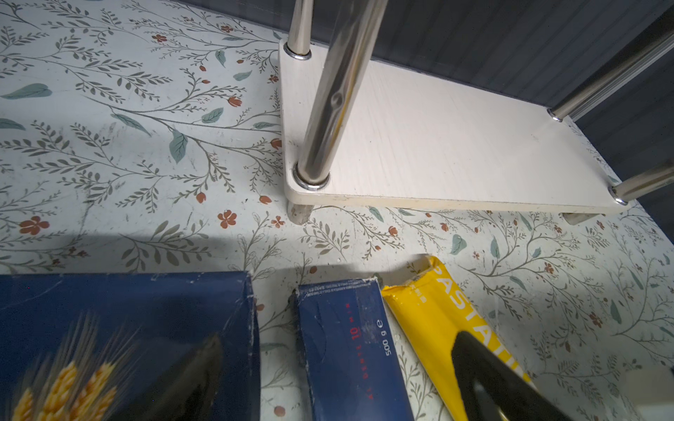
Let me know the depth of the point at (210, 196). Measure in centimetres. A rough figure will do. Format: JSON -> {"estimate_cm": 22}
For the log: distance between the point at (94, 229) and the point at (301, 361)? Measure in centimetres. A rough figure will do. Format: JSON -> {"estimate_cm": 19}
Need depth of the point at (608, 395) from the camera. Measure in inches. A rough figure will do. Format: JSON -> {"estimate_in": 10}
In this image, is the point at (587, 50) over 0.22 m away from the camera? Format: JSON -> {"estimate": true}
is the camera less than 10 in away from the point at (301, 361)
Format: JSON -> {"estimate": true}
